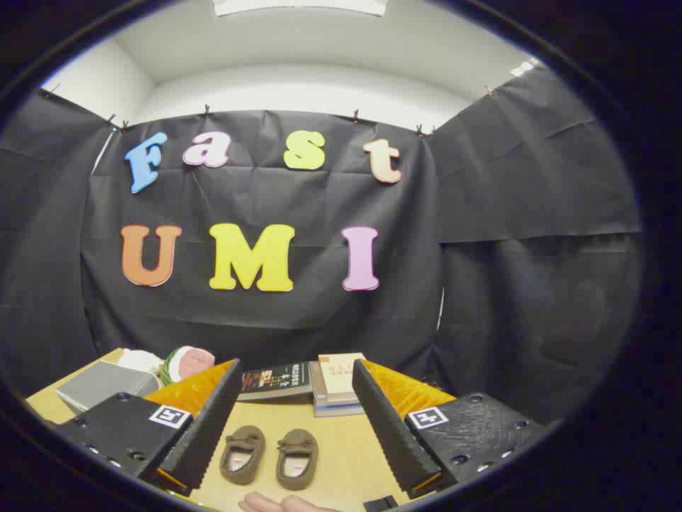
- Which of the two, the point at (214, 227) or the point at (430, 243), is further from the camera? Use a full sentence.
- From the camera's viewpoint, the farther of the point at (214, 227) and the point at (430, 243) is the point at (430, 243).
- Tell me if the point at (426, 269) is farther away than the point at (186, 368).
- Yes
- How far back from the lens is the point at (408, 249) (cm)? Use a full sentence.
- Seen from the camera, the point at (408, 249) lies at a depth of 103.8 centimetres.
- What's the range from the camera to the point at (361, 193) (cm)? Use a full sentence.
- The point at (361, 193) appears at a camera distance of 102.3 centimetres.
